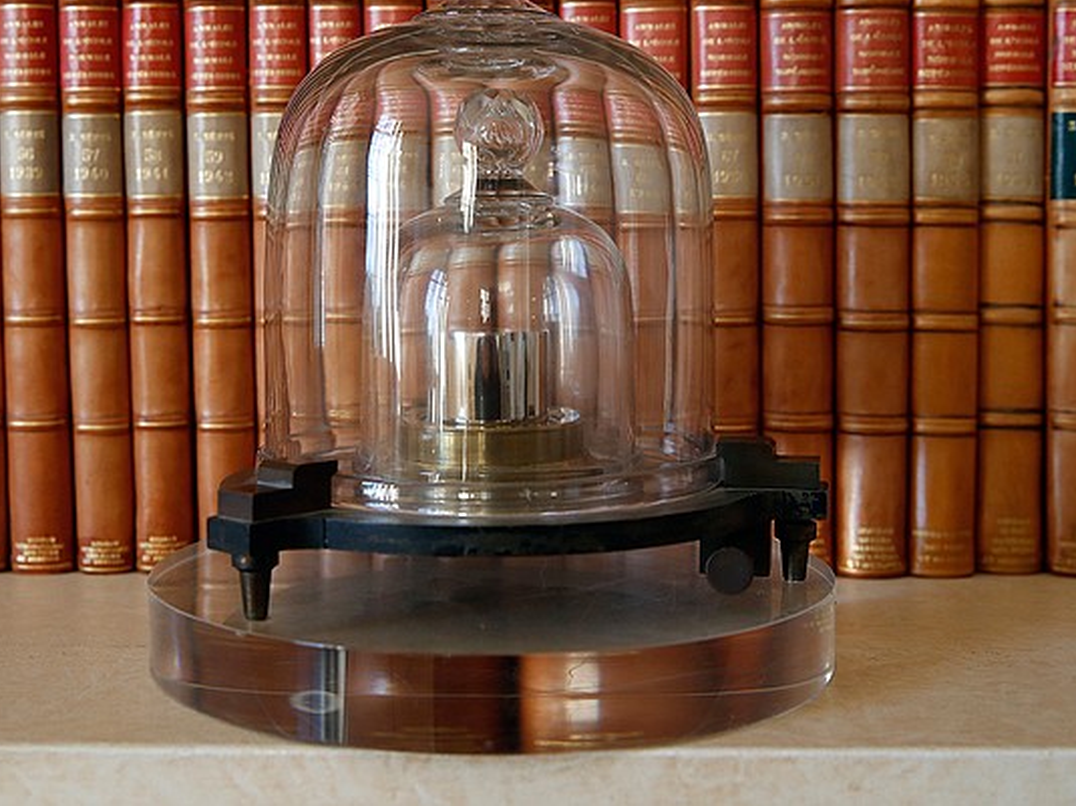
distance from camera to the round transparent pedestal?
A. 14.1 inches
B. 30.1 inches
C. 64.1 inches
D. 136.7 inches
B.
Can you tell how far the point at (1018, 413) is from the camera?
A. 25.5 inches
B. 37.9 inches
B.
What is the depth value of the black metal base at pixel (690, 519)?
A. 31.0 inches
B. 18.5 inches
A.
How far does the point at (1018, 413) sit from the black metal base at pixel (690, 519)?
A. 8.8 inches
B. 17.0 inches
A.
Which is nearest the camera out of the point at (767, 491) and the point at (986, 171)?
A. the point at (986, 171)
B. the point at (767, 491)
B.
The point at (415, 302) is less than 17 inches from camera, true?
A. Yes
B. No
B.
